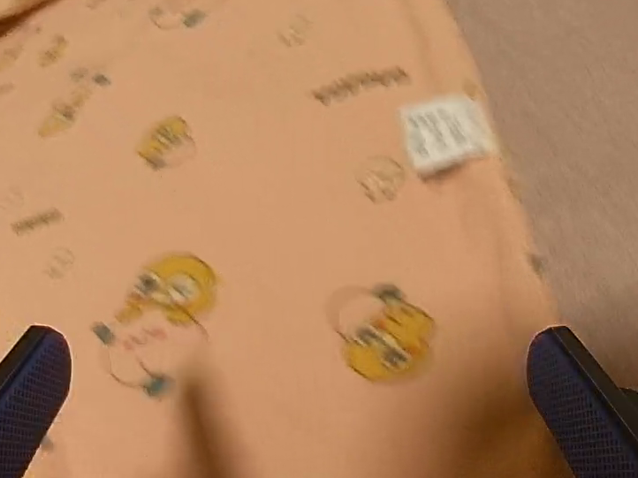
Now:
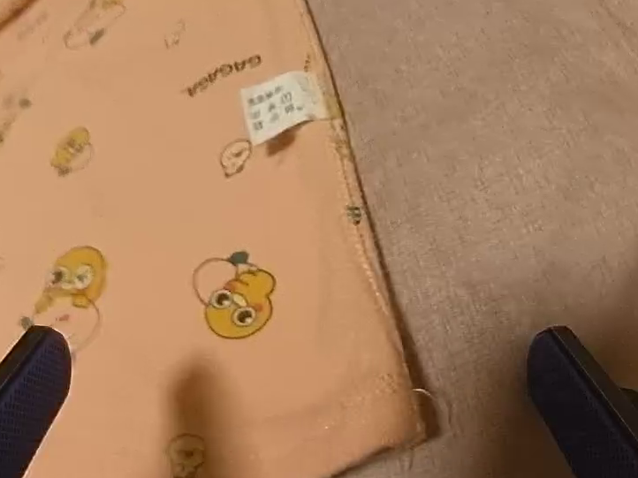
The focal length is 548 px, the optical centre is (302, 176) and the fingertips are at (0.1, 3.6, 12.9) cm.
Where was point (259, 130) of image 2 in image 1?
[424, 157]
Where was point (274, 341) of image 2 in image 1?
[433, 391]
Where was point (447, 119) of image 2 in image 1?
[618, 173]
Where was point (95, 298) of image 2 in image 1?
[200, 315]
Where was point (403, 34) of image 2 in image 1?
[566, 76]
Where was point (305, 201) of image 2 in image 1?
[474, 242]
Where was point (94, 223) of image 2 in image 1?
[196, 228]
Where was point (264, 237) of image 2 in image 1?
[420, 274]
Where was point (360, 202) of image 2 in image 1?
[538, 251]
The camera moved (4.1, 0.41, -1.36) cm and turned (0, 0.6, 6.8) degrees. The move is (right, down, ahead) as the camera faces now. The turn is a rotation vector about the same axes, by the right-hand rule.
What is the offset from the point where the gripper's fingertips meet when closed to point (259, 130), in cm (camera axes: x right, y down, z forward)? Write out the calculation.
Match in image 1: (424, 157)
Lens distortion: small
With the camera's turn undone = (424, 157) rotated by (0, -0.6, -6.8) degrees = (415, 143)
Shift in x = 415 - 259 = 156 px
Pixels from centre = 415 - 302 = 113 px
Depth = (focal length * move right - pixels from centre * move ahead) / shift = (548 * 4.1 - 113 * (-1.36)) / 156 = (2246.8 - (-153.68)) / 156 = 2400.48 / 156 = 15.4 cm
Right of the camera = (x - centre x) * depth / focal length = (259 - 302) * 15.4 / 548 = -1.2 cm
Down from the camera = (y - centre y) * depth / focal length = (130 - 176) * 15.4 / 548 = -1.3 cm
From the fingertips = (right, down, depth) - fingertips = (-1.2, -1.3, 15.4) - (0.1, 3.6, 12.9) = (-1.3, -4.9, 2.5) cm
Is that point where the fingertips would close? no
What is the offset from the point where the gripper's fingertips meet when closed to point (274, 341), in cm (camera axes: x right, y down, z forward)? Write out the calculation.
Match in image 1: (433, 391)
Lens distortion: significant, but it mostly cancels in the depth
With the camera's turn undone = (433, 391) rotated by (0, -0.6, -6.8) degrees = (451, 374)
Shift in x = 451 - 274 = 177 px
Pixels from centre = 451 - 302 = 149 px
Depth = (focal length * move right - pixels from centre * move ahead) / shift = (548 * 4.1 - 149 * (-1.36)) / 177 = (2246.8 - (-202.64)) / 177 = 2449.44 / 177 = 13.8 cm
Right of the camera = (x - centre x) * depth / focal length = (274 - 302) * 13.8 / 548 = -0.7 cm
Down from the camera = (y - centre y) * depth / focal length = (341 - 176) * 13.8 / 548 = 4.2 cm
From the fingertips = (right, down, depth) - fingertips = (-0.7, 4.2, 13.8) - (0.1, 3.6, 12.9) = (-0.8, 0.6, 0.9) cm
Is that point where the fingertips would close? maybe
